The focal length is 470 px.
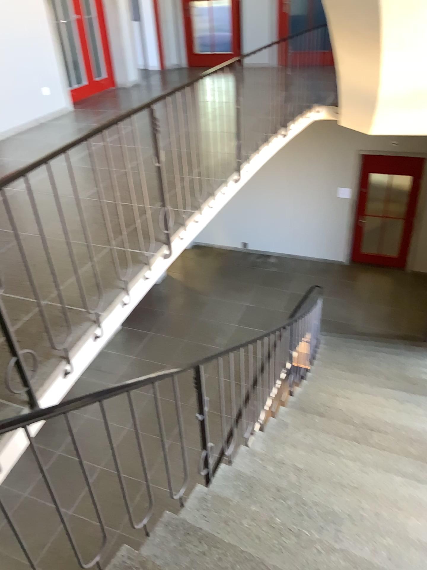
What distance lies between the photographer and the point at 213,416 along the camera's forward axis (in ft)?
8.85

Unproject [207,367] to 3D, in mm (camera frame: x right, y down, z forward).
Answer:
(-31, 479, 2568)

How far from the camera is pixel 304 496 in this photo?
274 centimetres

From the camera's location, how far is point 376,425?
13.3ft

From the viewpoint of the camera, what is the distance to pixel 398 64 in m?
3.53

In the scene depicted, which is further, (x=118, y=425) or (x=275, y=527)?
(x=275, y=527)

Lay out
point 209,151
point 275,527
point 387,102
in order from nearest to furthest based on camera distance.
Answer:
point 275,527
point 209,151
point 387,102

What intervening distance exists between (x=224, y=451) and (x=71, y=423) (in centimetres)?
142

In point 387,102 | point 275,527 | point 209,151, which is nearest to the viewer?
point 275,527

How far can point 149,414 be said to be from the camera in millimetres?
2090

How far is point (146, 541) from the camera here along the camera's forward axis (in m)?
2.18

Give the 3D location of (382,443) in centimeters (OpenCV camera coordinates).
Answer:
(133, 128, 370)

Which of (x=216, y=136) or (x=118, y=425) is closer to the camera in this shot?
(x=118, y=425)

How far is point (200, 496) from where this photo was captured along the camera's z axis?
2.59 meters

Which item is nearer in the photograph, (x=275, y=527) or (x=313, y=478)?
(x=275, y=527)

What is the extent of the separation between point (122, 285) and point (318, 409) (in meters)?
2.30

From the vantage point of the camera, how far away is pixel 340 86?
410 cm

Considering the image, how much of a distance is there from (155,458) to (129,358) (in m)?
0.71

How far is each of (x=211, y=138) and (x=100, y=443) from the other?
2.79 m

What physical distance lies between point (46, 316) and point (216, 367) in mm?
949

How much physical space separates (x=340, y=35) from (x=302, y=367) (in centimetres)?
282

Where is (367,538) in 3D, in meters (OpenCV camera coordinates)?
(0.79, 1.32, 2.42)

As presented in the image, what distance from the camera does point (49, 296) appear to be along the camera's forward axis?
102 inches
